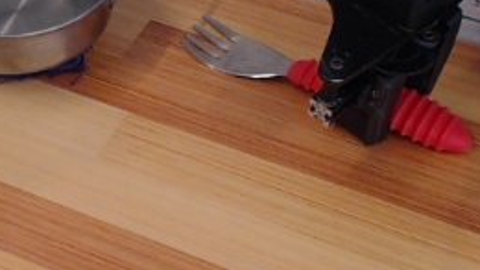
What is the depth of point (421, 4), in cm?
41.3
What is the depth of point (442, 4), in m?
0.434
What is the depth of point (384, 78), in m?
0.432
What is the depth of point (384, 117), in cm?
45.3
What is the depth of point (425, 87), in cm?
48.3
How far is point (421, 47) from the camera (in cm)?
46.9
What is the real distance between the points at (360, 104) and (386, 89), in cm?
1.7
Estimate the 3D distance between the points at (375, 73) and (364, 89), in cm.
0.9
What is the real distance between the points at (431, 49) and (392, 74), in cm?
4.2
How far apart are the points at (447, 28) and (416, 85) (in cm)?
4.0
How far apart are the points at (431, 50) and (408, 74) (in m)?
0.021
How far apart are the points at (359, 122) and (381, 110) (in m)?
0.028
